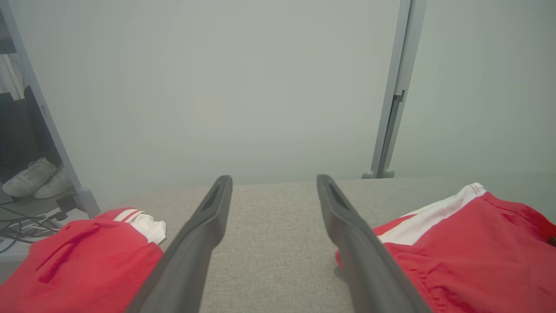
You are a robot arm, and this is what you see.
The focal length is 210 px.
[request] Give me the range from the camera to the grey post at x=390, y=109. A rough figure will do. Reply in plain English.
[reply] From the viewpoint of this photo, the grey post at x=390, y=109 is 65 cm away.
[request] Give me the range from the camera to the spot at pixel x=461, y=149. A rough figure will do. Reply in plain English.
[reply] From the viewpoint of this photo, the spot at pixel x=461, y=149 is 72 cm away.
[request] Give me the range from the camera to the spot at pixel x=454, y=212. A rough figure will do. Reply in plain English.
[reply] From the viewpoint of this photo, the spot at pixel x=454, y=212 is 30 cm away.
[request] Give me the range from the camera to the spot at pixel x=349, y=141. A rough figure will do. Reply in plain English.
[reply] From the viewpoint of this photo, the spot at pixel x=349, y=141 is 68 cm away.
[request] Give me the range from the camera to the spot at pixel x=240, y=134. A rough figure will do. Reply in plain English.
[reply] From the viewpoint of this photo, the spot at pixel x=240, y=134 is 64 cm away.
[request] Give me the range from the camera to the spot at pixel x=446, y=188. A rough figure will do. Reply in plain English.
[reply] From the viewpoint of this photo, the spot at pixel x=446, y=188 is 38 cm away.
